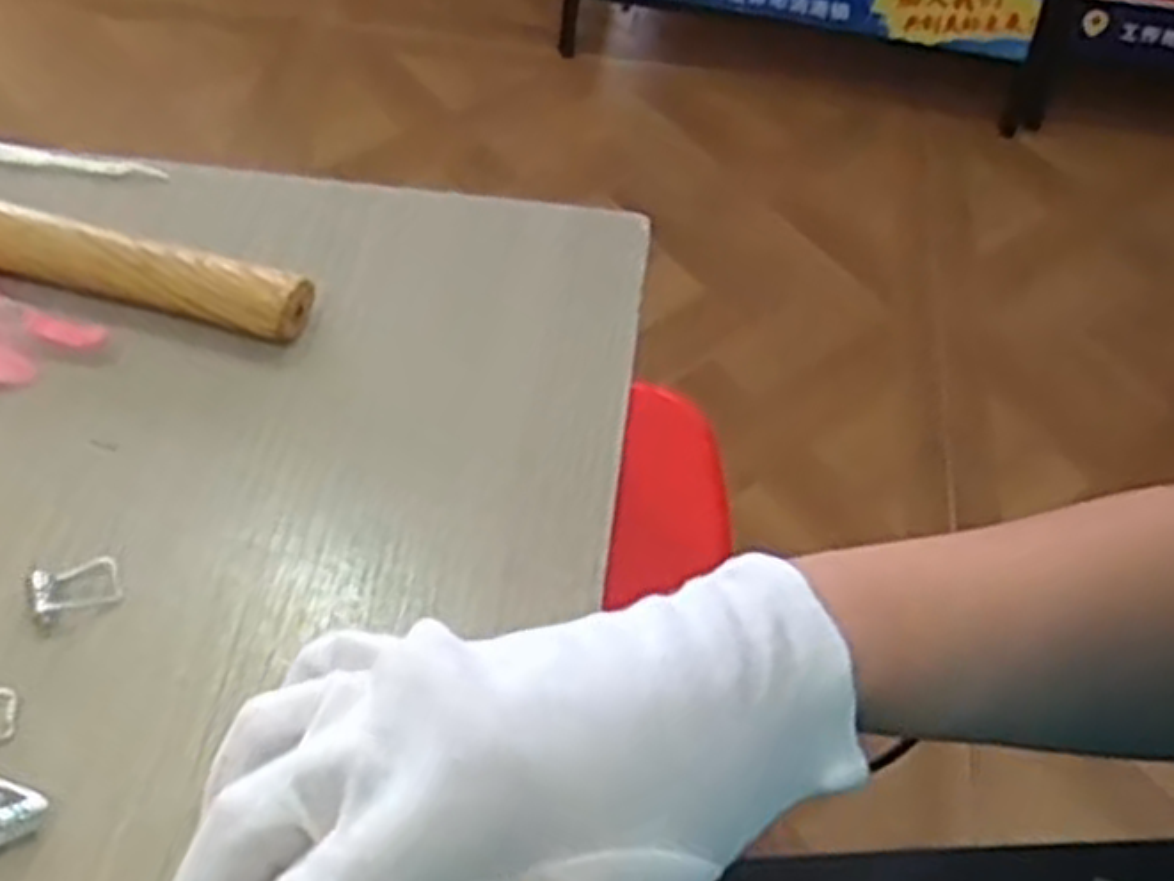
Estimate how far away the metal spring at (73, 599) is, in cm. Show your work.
Opposite edges: (26, 603), (122, 585)
True size ~ 2.6 cm
Size in pixels = sqrt((122 - 26)**2 + (603 - 585)**2) = 98 px
Focal length ~ 1310 px
Depth = focal length * true size / size in pixels = 1310 * 2.6 / 98 = 34.8 cm
